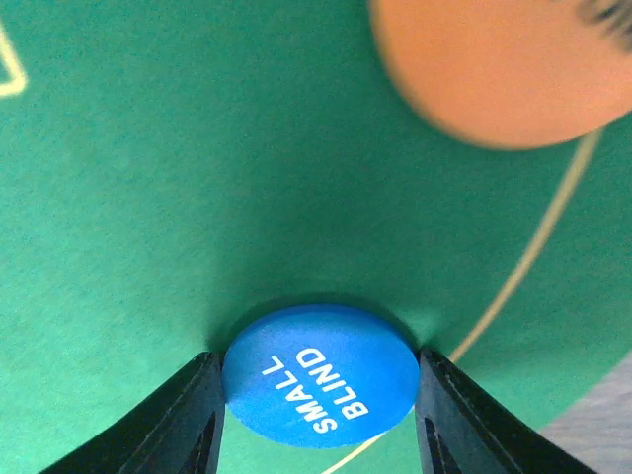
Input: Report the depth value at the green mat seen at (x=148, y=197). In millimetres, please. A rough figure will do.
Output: The depth at the green mat seen at (x=148, y=197) is 74 millimetres.
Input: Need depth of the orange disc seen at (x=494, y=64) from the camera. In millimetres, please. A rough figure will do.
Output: The distance between the lens and the orange disc seen at (x=494, y=64) is 58 millimetres.
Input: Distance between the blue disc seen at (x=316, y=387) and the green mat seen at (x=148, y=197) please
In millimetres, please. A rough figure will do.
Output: The vector from the blue disc seen at (x=316, y=387) to the green mat seen at (x=148, y=197) has a length of 57 millimetres.
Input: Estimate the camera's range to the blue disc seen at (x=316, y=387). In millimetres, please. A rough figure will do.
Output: Seen from the camera, the blue disc seen at (x=316, y=387) lies at a depth of 91 millimetres.
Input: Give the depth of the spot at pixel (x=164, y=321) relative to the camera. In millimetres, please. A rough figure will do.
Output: From the viewpoint of this photo, the spot at pixel (x=164, y=321) is 90 millimetres away.
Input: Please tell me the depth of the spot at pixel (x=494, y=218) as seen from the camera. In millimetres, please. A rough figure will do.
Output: The distance between the camera and the spot at pixel (x=494, y=218) comes out to 73 millimetres.
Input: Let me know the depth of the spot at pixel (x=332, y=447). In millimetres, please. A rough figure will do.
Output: The spot at pixel (x=332, y=447) sits 103 millimetres from the camera.
